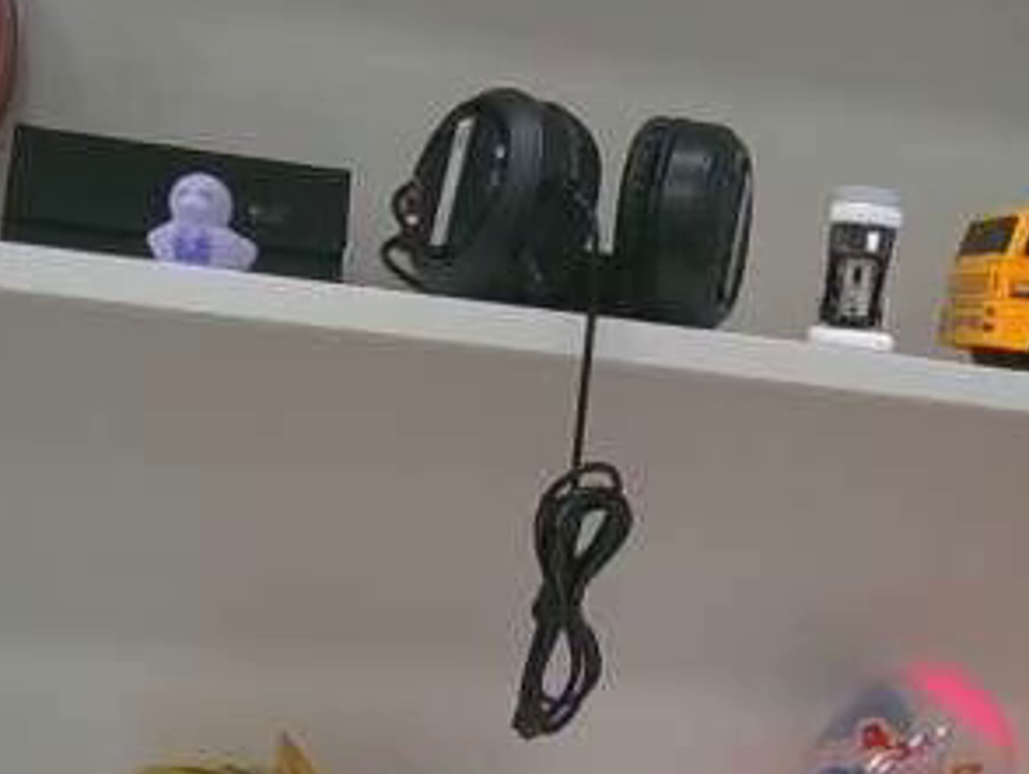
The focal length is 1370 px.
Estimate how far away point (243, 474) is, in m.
0.792
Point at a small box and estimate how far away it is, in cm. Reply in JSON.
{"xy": [82, 190], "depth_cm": 66.7}
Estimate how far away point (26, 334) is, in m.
0.757
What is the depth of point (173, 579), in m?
0.794
